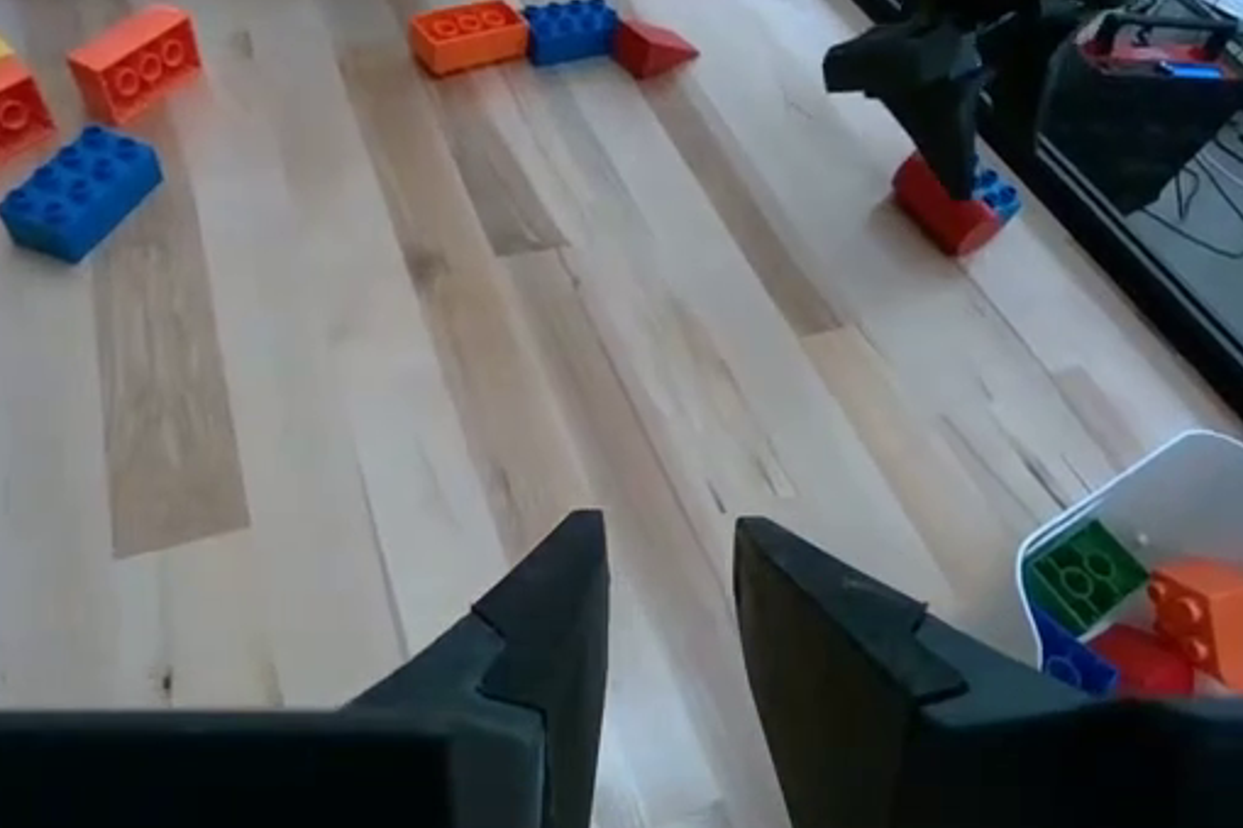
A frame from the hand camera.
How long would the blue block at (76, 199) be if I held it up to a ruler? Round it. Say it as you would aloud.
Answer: Seven centimetres
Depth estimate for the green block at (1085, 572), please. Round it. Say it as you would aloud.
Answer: Thirty-two centimetres
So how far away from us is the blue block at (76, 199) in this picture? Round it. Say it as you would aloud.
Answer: Thirty-four centimetres
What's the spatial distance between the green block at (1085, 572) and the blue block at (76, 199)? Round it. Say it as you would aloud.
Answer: Forty-five centimetres
